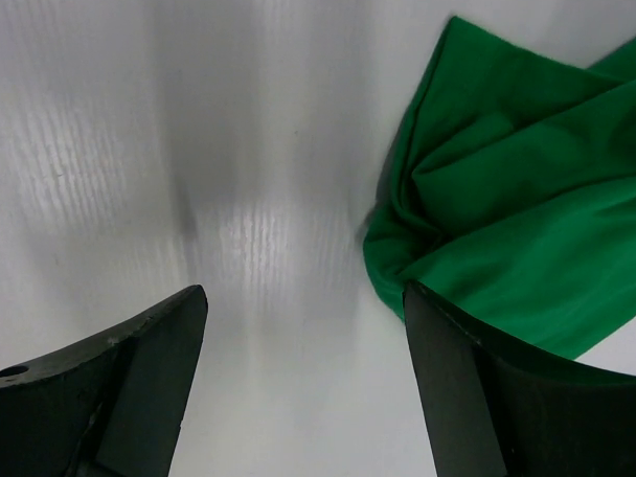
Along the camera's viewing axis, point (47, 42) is 12.6 centimeters out.
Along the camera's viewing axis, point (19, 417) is 5.8 centimeters out.
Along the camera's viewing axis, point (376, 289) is 19.9 centimeters out.
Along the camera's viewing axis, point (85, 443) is 7.3 centimeters out.
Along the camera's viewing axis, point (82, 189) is 14.9 centimeters out.
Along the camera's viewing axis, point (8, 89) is 13.0 centimeters out.
